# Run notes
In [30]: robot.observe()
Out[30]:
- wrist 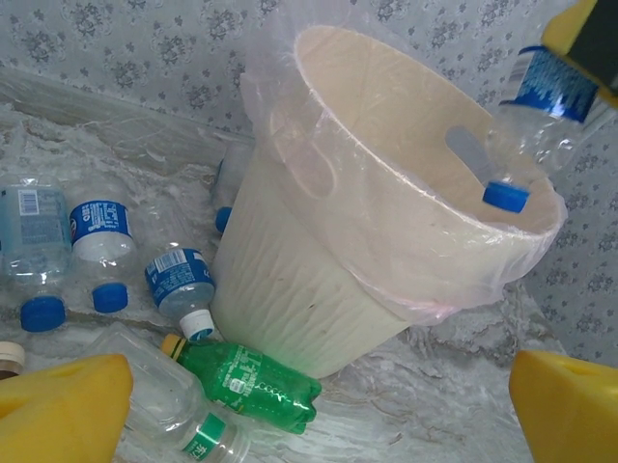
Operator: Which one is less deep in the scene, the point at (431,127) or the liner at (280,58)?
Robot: the liner at (280,58)
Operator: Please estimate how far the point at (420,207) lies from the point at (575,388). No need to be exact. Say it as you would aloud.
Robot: sixteen centimetres
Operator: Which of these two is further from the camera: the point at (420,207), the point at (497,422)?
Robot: the point at (497,422)
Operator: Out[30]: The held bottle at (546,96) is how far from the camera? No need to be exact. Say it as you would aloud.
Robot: twenty-five centimetres
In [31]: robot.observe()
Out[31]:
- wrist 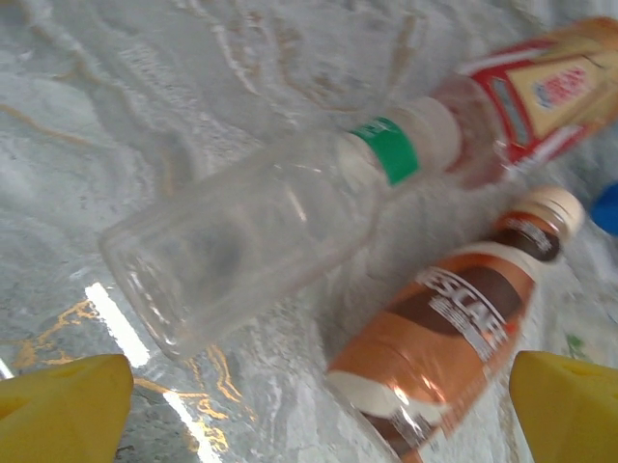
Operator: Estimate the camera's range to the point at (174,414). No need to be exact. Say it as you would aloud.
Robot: nineteen centimetres
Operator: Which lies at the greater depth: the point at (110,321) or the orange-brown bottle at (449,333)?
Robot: the point at (110,321)
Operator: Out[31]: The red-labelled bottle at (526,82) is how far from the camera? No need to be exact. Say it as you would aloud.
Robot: sixteen centimetres
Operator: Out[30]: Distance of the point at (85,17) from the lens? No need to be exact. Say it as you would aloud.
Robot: fifty-three centimetres
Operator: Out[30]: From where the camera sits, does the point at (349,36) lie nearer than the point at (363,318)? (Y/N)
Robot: N
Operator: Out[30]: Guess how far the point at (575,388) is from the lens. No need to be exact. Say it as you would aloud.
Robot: seven centimetres
